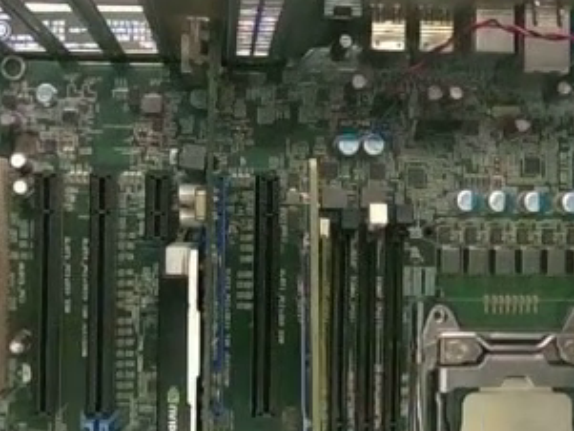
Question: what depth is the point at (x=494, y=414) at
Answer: 28.9 cm

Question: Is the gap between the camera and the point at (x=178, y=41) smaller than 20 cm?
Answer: no

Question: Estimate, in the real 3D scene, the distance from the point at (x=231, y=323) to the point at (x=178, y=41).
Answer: 10.8 cm

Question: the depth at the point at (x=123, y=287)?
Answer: 28.3 cm

